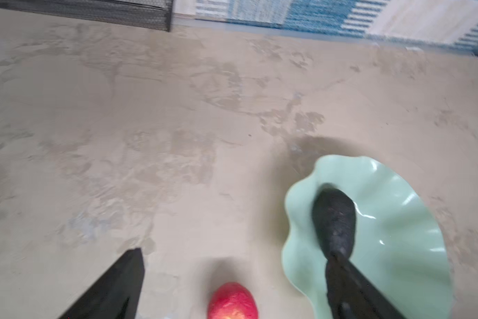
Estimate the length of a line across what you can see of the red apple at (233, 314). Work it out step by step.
Physical span ≈ 5.6 cm
Opposite edges: (207, 314), (258, 314)
Span in the image = 258 - 207 = 51 px
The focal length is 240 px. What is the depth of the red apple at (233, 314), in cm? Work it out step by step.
Depth = focal length * physical span / span in the image = 240 * 5.6 / 51 = 26.4 cm
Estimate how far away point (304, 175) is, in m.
0.390
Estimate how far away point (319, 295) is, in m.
0.290
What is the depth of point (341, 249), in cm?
30.5
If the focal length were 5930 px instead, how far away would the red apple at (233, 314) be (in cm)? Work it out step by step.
Depth = focal length * physical span / span in the image = 5930 * 5.6 / 51 = 651.1 cm
